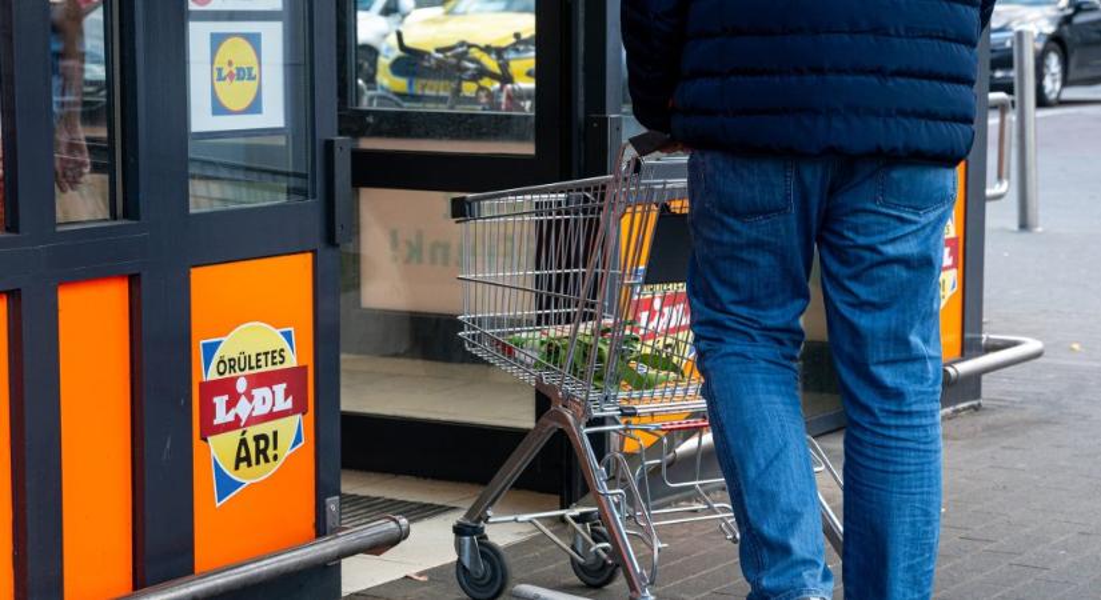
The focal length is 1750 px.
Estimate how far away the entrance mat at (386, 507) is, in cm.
551.2
